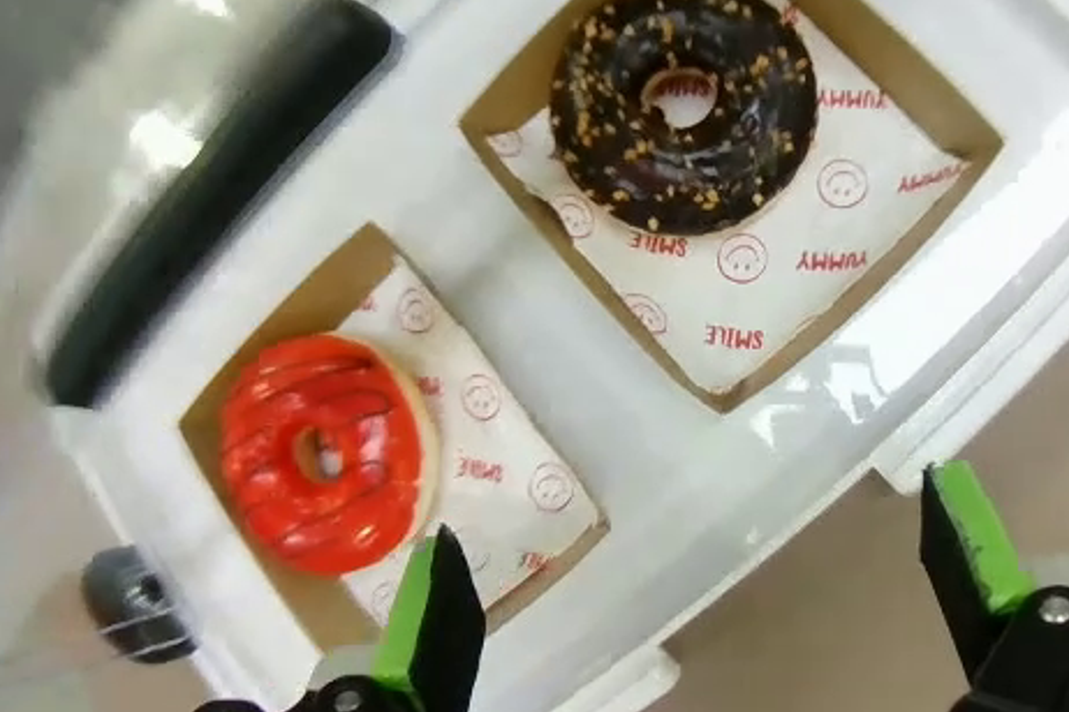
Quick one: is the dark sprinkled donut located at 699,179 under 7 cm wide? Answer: Nope
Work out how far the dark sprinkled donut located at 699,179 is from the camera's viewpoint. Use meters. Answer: The camera is 0.27 m from the dark sprinkled donut located at 699,179.
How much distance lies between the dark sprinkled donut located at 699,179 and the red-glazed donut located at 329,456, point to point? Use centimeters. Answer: My estimate is 18 cm.
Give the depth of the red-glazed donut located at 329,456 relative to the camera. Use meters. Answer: 0.31 m or so.
